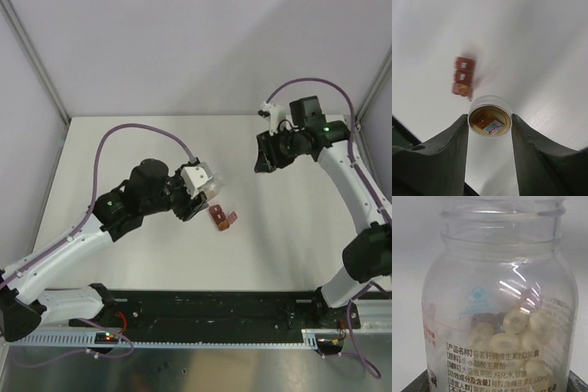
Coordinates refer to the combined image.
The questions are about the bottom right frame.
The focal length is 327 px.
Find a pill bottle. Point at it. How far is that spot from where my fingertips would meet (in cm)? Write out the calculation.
Where the fingertips would meet: at (501, 374), depth ≈ 14.9 cm
Pill bottle: at (500, 299), depth ≈ 9.0 cm
Forward = object depth - fingertip depth = 9.0 - 14.9 = -5.9 cm
Right of the fingertips ≈ 0.1 cm
Down from the fingertips ≈ -2.7 cm
Total distance = √(forward² + right² + down²) = √((-5.9)² + 0.1² + (-2.7)²) = 6.5 cm
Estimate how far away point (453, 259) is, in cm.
9.4
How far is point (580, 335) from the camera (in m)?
0.38
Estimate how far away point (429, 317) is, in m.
0.10
